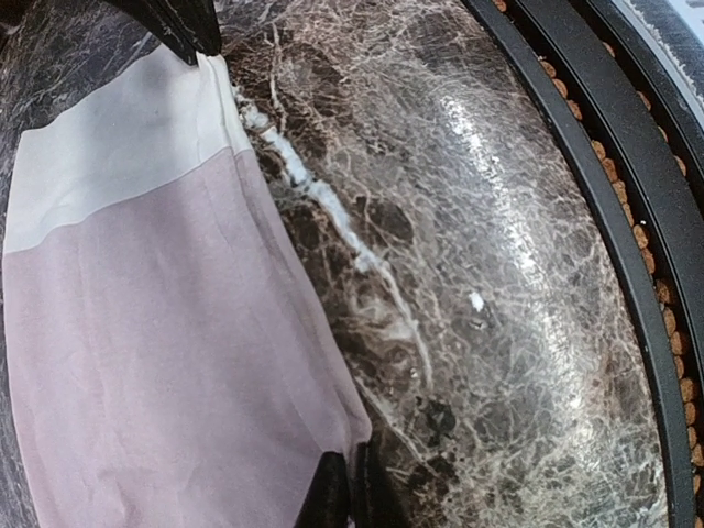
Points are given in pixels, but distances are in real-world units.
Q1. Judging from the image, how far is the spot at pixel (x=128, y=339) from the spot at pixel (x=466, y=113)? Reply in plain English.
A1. That's roughly 13.2 centimetres.

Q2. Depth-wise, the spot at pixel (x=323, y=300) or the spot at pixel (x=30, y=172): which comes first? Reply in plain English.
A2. Should be the spot at pixel (x=323, y=300).

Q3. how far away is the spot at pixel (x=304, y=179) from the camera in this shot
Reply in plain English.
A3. 11.2 centimetres, roughly.

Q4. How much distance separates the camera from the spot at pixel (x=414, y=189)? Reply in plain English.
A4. The camera is 10.4 centimetres from the spot at pixel (x=414, y=189).

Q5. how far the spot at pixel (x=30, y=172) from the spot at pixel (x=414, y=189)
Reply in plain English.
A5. approx 18.7 centimetres

